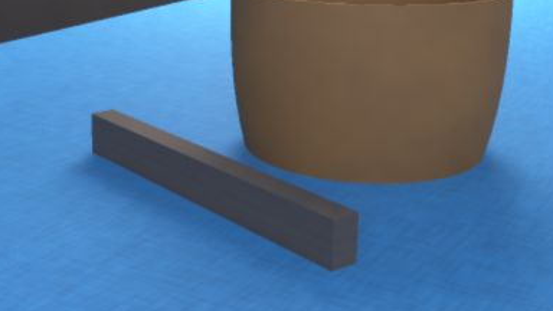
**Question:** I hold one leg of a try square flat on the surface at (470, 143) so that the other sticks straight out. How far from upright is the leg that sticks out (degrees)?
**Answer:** 79

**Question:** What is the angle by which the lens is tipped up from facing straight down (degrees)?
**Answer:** 72

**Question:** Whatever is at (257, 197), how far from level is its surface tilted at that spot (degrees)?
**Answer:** 90

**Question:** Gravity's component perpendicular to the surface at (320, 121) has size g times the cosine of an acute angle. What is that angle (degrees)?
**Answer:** 83

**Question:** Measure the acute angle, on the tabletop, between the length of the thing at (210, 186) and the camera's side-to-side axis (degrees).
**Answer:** 49

